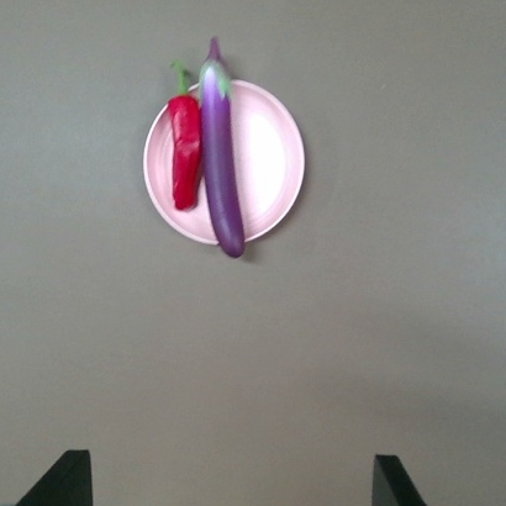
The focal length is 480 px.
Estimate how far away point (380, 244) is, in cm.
61.3
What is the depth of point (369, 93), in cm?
59.1
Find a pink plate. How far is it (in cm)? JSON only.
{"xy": [265, 135], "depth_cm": 59.8}
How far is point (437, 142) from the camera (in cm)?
59.4
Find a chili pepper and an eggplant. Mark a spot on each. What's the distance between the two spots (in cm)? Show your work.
Chili pepper: at (183, 107), depth ≈ 55.6 cm
Eggplant: at (214, 79), depth ≈ 53.9 cm
Difference in the image plane ≈ 4.5 cm
Depth difference = 55.6 - 53.9 = 1.7 cm
Total distance = √(difference in the image plane² + depth difference²) = √(4.5² + 1.7²) = 4.8 cm
